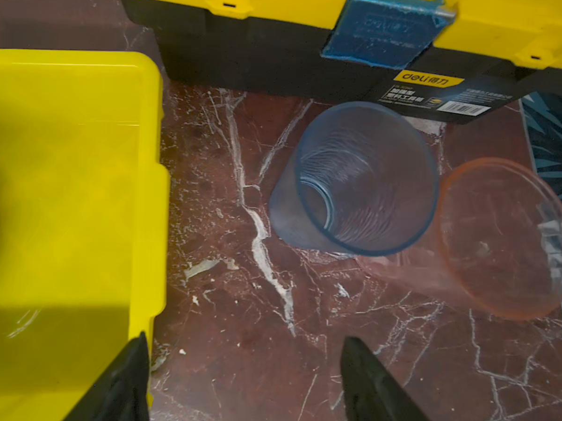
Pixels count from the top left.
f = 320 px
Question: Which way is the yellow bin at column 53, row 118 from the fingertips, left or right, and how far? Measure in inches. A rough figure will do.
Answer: 7 in to the left, more or less.

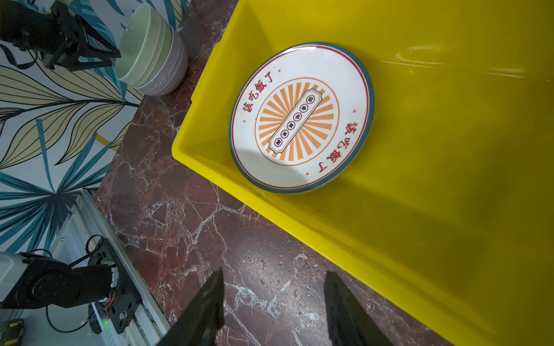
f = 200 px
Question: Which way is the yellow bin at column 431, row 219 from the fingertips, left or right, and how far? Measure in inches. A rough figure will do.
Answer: 7 in to the right, more or less.

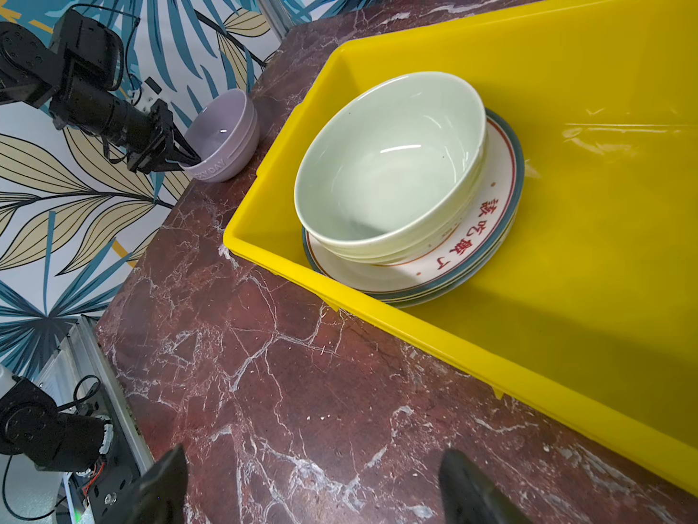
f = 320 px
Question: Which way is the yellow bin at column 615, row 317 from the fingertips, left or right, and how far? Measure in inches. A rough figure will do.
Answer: 8 in to the right, more or less.

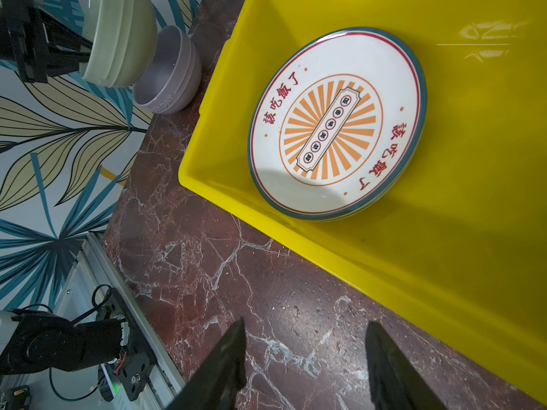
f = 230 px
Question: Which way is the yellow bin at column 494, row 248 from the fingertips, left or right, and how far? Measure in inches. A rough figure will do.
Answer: 6 in to the right, more or less.

